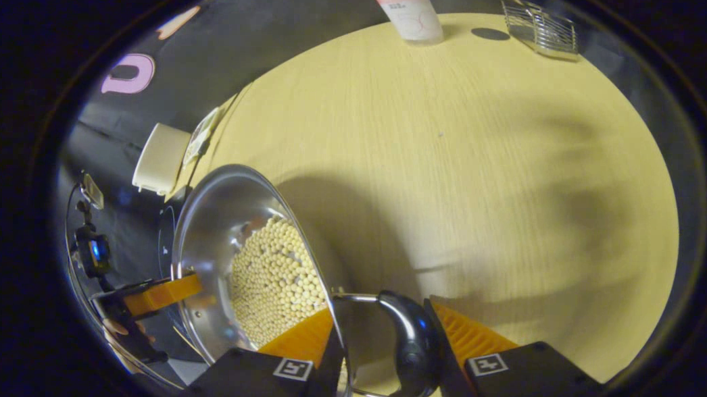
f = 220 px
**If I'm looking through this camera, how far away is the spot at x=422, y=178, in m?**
0.163

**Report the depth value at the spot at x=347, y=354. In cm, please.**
8.7

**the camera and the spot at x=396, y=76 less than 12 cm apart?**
No.

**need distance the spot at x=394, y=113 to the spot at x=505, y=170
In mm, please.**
119

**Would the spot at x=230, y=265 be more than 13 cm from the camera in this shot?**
Yes.

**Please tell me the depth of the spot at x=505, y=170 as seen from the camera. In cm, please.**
13.2

